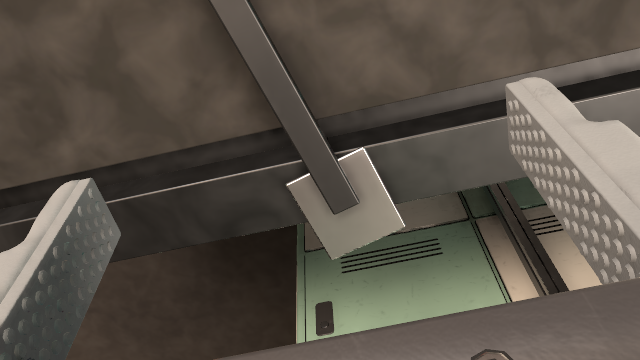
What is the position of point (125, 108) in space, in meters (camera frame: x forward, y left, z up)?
(0.436, 0.151, 0.055)

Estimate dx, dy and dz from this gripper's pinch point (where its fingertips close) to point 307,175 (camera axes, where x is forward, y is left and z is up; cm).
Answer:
(28.8, 0.5, -0.1)

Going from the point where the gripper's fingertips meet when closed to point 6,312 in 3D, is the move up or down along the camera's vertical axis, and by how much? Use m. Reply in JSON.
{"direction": "down", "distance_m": 0.030}

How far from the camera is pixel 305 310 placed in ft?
2.548

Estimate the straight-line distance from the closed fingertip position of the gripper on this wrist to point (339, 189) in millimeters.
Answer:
288

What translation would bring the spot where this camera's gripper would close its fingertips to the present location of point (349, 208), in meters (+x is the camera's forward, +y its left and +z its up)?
(0.300, -0.029, -0.028)

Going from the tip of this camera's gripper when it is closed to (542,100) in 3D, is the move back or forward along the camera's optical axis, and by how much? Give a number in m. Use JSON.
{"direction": "back", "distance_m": 0.023}

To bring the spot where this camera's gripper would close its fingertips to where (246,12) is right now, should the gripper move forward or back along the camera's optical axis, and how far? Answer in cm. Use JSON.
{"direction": "forward", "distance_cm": 23.1}

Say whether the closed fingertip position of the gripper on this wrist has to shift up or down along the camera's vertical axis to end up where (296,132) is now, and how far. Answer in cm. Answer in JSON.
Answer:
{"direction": "up", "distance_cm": 3.1}

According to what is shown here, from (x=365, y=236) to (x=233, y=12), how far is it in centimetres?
20.4

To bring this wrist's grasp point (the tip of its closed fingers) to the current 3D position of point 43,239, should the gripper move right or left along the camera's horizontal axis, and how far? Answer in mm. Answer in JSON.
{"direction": "left", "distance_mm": 58}

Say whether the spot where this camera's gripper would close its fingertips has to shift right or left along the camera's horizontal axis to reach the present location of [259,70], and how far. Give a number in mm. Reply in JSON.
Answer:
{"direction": "left", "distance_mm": 38}

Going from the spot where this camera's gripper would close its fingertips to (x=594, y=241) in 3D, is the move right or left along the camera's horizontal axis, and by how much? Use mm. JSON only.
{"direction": "right", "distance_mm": 56}

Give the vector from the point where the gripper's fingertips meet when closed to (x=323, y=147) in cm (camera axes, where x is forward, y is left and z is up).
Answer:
(27.2, -0.8, 2.0)

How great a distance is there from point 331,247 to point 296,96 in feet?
0.438

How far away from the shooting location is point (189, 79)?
16.76 inches

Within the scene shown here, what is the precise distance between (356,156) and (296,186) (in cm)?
5.3

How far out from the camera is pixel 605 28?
0.415 m

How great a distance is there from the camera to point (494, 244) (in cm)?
79.7

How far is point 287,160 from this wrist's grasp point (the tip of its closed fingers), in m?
0.293
